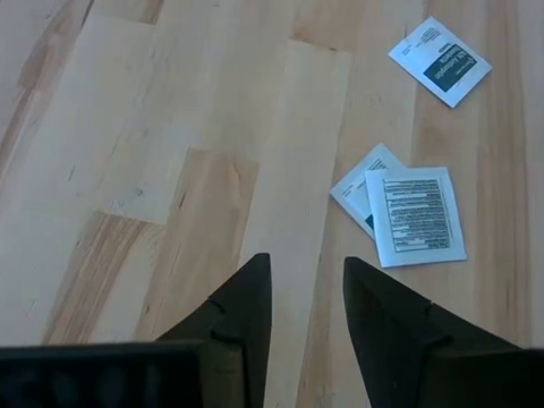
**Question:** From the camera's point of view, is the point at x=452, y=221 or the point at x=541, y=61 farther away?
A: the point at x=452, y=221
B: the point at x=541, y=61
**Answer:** B

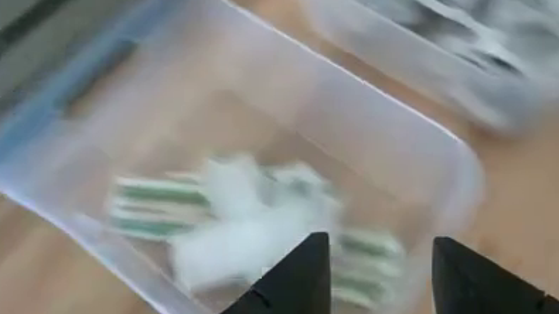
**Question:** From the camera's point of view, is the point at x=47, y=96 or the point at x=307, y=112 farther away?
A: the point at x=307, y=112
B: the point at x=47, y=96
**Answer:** A

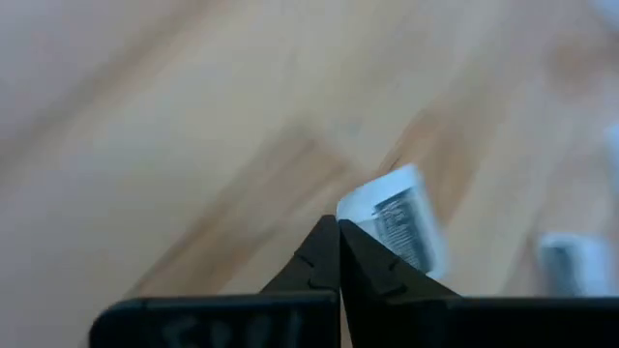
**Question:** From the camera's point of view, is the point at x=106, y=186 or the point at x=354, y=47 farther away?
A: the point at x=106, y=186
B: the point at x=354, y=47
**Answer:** B

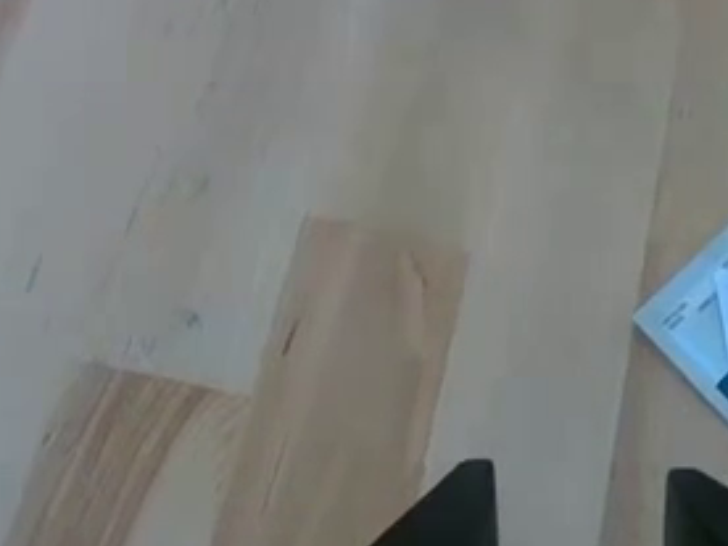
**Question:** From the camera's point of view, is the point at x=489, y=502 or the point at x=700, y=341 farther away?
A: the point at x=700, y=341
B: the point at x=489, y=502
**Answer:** A

